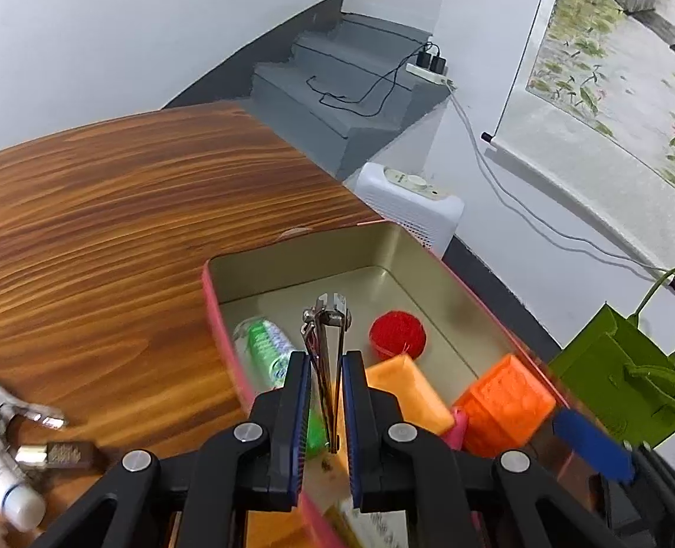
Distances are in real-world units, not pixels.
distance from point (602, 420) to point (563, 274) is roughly 0.644 m
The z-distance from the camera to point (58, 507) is 0.136 m.
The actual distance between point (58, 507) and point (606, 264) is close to 1.235 m.
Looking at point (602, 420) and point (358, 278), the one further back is point (602, 420).
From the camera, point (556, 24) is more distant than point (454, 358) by 0.456 m.
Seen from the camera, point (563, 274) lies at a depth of 1.012 m.
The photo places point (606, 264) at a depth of 0.874 m.
